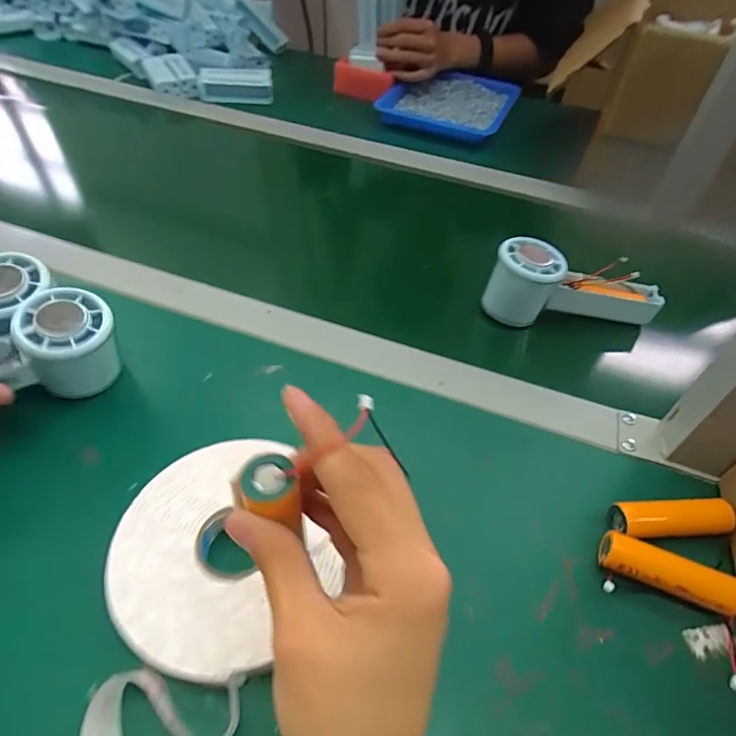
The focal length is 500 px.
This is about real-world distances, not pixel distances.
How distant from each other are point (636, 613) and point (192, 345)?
35.4 cm

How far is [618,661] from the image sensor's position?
0.268 metres

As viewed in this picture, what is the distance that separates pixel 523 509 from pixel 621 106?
1.580ft

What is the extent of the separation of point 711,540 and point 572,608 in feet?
0.365

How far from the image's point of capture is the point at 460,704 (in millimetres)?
250

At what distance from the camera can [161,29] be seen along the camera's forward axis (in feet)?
2.395

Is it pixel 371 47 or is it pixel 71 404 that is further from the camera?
pixel 371 47

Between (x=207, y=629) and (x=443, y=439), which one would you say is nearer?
(x=207, y=629)

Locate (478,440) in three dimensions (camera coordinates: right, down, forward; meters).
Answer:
(0.080, 0.052, 0.358)

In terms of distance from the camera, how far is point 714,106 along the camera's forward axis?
493 mm

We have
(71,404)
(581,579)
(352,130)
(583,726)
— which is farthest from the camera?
(352,130)

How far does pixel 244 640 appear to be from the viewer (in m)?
0.245

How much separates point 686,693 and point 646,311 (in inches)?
11.74

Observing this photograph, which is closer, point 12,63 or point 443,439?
point 443,439

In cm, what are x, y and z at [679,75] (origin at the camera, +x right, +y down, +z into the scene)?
(32.7, -30.8, 52.1)

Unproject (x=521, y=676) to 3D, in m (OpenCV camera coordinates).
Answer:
(0.081, 0.162, 0.261)

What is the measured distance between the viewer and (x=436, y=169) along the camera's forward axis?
2.047 feet

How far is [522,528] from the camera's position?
31.9 cm

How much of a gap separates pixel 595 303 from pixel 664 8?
1.921 ft

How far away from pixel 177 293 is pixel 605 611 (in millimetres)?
400

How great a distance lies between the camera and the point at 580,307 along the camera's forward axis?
0.440 meters

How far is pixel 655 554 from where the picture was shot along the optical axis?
28.8 centimetres

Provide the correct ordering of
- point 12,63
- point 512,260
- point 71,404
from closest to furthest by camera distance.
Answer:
1. point 71,404
2. point 512,260
3. point 12,63
